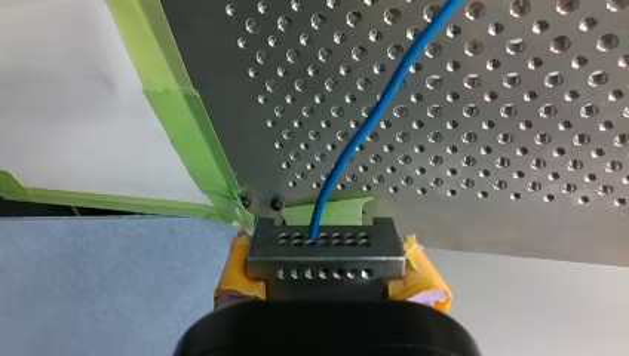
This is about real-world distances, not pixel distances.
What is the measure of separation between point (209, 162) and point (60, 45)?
0.133m

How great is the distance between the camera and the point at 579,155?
0.267 meters

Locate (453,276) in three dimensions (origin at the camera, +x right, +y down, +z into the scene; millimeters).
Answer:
(125, 79, 410)

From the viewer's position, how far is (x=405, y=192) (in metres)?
0.332

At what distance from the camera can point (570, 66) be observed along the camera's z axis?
0.751 feet

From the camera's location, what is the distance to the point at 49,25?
305 mm

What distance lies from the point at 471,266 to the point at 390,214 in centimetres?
9.6

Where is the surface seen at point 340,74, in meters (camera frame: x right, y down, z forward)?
(0.014, -0.070, 0.270)

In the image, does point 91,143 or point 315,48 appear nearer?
point 315,48

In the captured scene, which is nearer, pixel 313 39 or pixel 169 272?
pixel 313 39

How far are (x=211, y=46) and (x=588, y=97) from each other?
0.218 metres

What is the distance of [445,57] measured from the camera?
0.799ft

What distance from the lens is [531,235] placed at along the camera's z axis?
1.081ft

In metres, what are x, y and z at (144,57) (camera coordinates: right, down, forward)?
(-0.115, -0.090, 0.301)

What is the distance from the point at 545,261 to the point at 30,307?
596 mm

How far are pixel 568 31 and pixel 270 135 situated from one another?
0.193 meters

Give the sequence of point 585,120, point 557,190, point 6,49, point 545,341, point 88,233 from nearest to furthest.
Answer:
point 585,120, point 557,190, point 6,49, point 545,341, point 88,233

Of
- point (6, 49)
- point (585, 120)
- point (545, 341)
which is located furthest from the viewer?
point (545, 341)

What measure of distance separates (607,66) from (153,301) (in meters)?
0.505

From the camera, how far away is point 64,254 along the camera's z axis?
1.699 feet

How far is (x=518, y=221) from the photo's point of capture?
0.323m

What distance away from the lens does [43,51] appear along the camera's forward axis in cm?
32.6

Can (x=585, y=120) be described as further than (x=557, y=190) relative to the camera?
No
